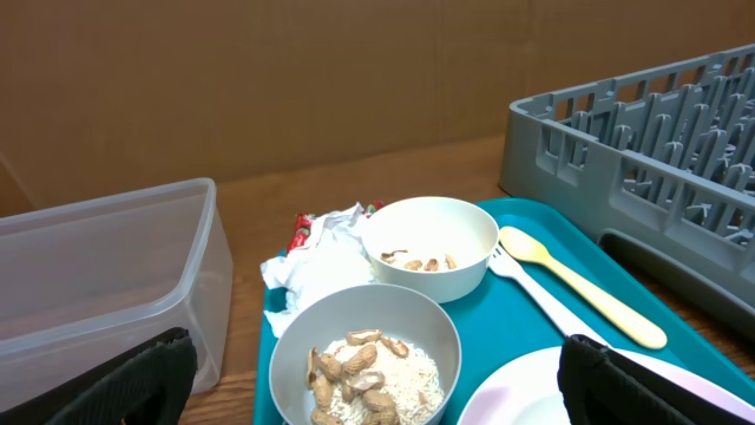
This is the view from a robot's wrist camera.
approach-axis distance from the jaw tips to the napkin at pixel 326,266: 0.20m
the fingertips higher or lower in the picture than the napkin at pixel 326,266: lower
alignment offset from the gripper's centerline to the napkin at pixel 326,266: left by 0.04m, down by 0.11m
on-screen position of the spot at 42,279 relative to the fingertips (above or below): above
